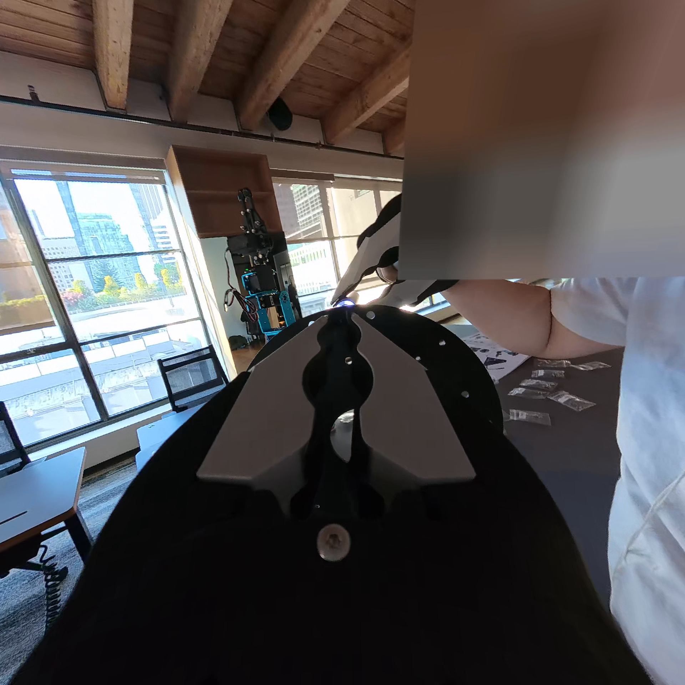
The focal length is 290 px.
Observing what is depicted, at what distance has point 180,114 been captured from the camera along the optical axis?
2.819 m

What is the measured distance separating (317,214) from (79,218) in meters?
2.768

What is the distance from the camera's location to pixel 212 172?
3084mm

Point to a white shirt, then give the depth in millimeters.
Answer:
(648,445), 238 millimeters

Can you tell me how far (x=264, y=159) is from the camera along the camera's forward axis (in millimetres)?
3220

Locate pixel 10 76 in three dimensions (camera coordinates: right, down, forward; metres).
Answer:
(-2.558, -2.054, 2.217)

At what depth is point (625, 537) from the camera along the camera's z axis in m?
0.241

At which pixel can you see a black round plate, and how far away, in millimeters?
[441, 355], 156 millimeters

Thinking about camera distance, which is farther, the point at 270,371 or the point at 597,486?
the point at 597,486

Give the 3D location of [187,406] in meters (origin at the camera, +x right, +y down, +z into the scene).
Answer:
(-1.249, 0.518, 2.311)

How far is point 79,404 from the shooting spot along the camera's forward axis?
9.330 ft

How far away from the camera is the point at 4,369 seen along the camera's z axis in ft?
8.261

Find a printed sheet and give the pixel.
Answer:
(496, 355)

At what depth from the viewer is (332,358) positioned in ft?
0.532

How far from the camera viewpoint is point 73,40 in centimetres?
220.4

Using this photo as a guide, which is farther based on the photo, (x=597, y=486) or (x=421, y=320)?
(x=597, y=486)

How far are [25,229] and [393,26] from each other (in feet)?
12.372

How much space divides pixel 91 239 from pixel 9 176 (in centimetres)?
64.9

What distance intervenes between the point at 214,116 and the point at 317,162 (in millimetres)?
1336

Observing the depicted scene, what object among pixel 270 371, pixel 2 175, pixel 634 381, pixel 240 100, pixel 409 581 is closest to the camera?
pixel 409 581
